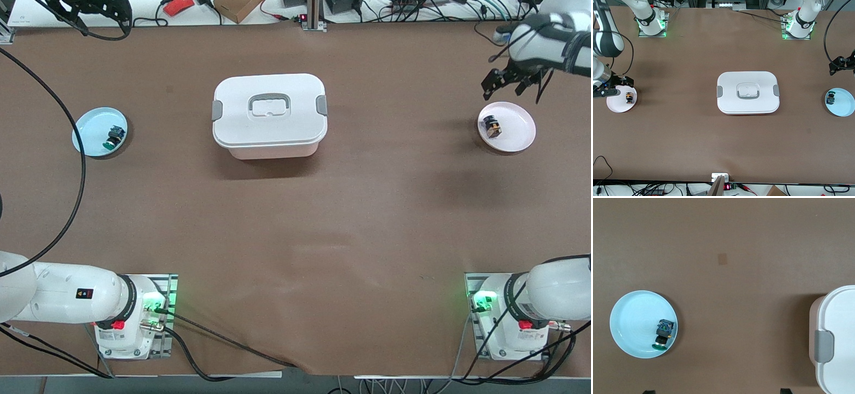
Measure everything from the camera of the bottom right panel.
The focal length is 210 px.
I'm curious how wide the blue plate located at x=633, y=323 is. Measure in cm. 18.4
